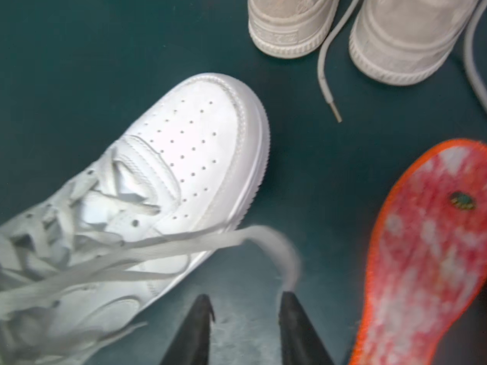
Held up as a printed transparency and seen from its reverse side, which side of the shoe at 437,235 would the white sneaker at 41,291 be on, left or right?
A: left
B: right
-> B
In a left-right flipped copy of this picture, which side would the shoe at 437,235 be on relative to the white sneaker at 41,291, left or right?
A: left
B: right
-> A
